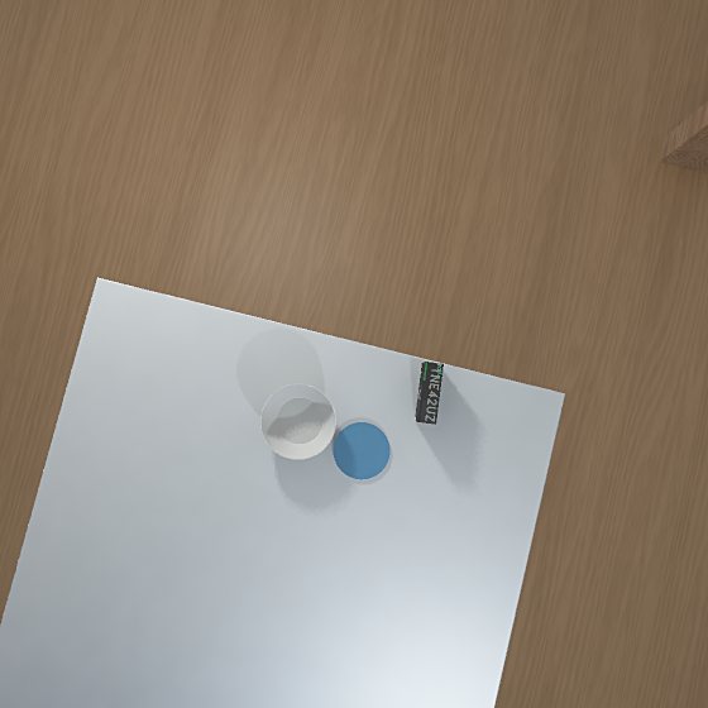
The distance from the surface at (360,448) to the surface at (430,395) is 14.8cm.
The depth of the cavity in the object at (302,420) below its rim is 3.3cm.
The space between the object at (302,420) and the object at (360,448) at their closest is 1.9cm.
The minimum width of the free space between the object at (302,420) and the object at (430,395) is 12.9cm.
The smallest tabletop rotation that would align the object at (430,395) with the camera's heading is 5 deg.
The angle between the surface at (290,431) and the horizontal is 1 deg.
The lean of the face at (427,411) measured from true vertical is 90 deg.
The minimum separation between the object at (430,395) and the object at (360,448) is 5.3cm.
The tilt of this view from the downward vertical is 4 deg.
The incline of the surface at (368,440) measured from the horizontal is 0 deg.
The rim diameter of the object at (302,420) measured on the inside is 11.9cm.
